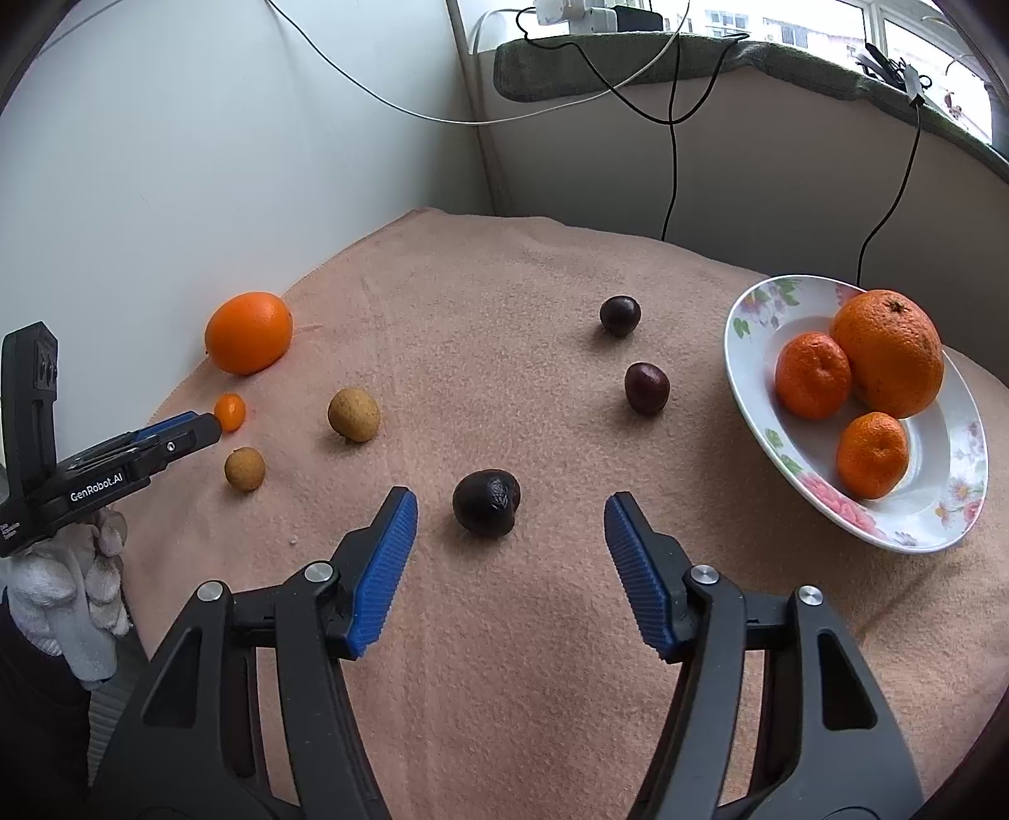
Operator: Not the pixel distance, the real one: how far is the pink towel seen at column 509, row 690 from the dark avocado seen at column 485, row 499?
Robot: They're about 72 millimetres apart.
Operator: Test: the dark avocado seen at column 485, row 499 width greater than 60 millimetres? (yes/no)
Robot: No.
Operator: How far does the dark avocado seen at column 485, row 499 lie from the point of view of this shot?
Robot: Approximately 140 millimetres.
